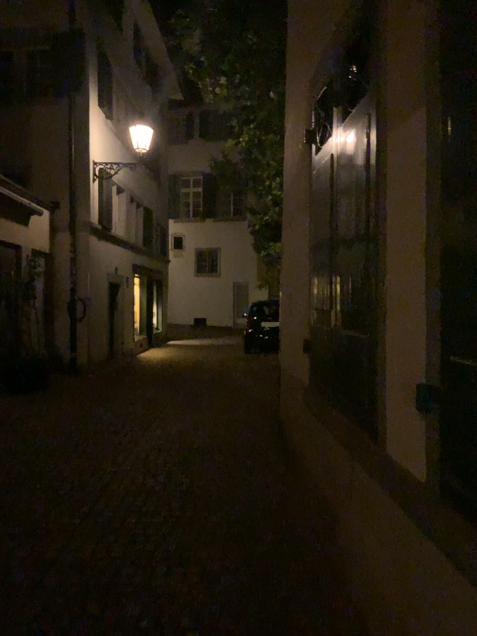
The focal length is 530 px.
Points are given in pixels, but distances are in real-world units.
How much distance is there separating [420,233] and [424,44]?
641 millimetres

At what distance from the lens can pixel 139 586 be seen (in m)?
2.85

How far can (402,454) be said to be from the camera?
6.85ft

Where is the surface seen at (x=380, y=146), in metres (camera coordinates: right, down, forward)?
(0.62, -0.72, 2.32)

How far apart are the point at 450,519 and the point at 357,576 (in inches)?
44.9

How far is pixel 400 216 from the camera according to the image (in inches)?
82.8

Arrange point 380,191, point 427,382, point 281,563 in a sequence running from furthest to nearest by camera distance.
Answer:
point 281,563 → point 380,191 → point 427,382

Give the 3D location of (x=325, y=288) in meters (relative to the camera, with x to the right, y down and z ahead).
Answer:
(0.55, -0.14, 3.32)

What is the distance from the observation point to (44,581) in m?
2.90

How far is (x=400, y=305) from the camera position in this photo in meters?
2.13

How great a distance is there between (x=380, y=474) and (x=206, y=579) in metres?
1.26

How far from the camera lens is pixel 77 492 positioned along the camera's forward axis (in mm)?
4191

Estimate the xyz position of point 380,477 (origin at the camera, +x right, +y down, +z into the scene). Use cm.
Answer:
(61, 71, 228)

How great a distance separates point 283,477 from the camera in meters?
4.50

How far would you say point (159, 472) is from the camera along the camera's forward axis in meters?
4.70

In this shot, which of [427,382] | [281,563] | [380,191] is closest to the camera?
[427,382]

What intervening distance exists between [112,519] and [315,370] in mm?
1761

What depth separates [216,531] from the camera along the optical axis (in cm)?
349

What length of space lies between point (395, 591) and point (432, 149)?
5.44ft

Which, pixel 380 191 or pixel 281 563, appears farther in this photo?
pixel 281 563

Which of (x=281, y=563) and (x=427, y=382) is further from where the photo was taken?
(x=281, y=563)

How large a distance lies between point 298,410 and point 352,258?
2069mm

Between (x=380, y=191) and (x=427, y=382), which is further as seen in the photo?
(x=380, y=191)
